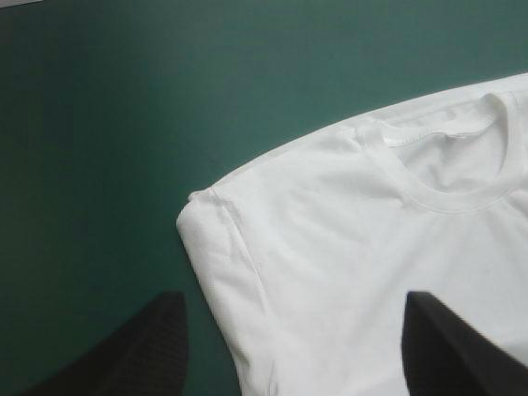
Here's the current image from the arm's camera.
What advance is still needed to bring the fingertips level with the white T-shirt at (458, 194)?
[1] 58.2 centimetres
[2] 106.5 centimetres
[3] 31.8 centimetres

[3]

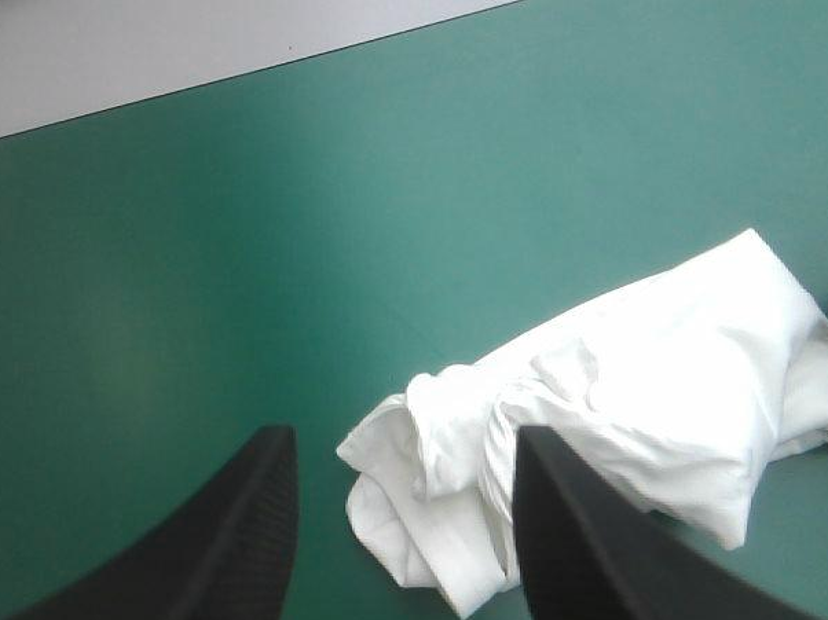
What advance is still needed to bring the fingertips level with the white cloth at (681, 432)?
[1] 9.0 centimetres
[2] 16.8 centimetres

[2]

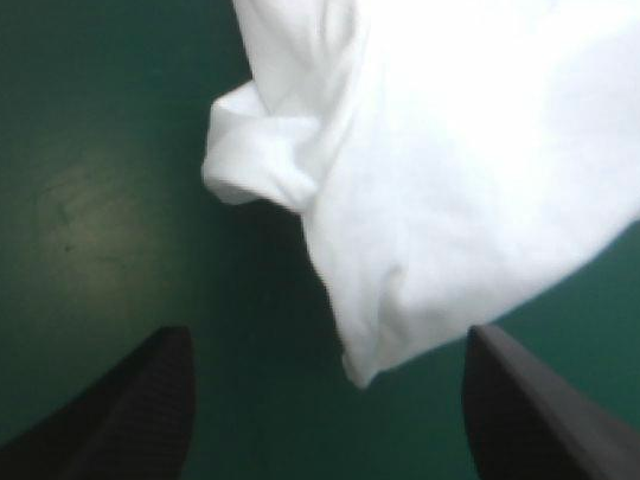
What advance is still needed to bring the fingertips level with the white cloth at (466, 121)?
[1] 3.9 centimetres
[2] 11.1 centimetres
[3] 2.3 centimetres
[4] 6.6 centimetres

[1]

